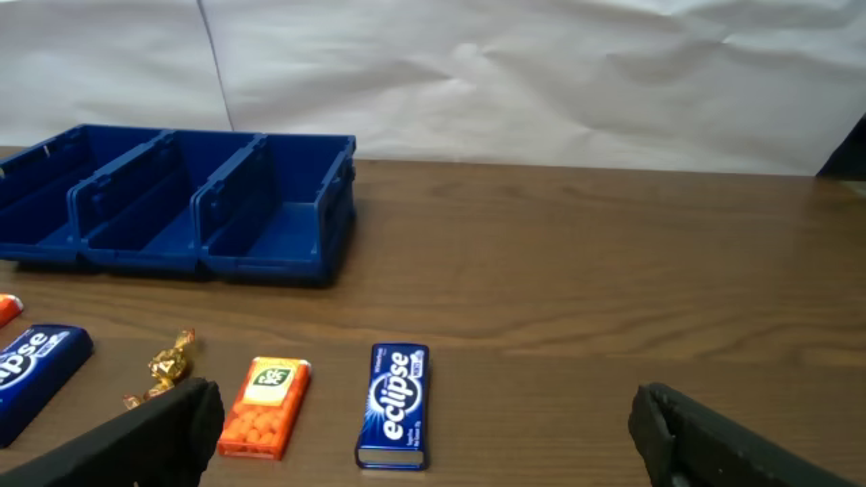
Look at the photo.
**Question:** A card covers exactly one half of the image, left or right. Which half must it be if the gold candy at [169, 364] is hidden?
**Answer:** left

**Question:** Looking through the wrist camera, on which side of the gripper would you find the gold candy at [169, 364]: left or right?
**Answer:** left

